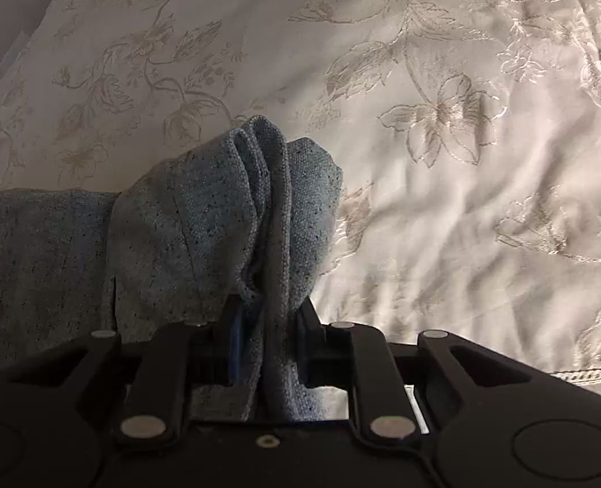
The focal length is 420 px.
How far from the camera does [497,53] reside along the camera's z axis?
0.849 ft

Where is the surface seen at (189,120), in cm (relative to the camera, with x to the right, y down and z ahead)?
(-9.4, -10.5, 34.1)

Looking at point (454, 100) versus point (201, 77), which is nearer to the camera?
point (454, 100)

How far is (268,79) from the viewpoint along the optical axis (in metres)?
0.326

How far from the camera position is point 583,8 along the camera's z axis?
244mm

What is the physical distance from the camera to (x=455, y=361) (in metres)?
0.079

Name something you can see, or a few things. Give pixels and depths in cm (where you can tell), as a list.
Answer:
- pants [190,226]
- bedspread [487,111]: 24.8 cm

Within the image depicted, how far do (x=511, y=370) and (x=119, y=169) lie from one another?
13.95 inches

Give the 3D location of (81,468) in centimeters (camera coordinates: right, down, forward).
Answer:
(-2.8, 3.1, 4.5)

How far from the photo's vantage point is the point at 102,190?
348 millimetres

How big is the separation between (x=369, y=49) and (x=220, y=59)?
143 millimetres

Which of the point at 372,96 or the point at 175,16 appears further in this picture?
the point at 175,16

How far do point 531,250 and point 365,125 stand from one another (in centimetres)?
13.7

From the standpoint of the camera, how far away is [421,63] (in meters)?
0.280

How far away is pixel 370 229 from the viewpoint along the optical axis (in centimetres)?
24.8

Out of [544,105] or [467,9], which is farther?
[467,9]

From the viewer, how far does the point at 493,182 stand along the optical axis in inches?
9.13

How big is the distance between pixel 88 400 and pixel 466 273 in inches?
7.95
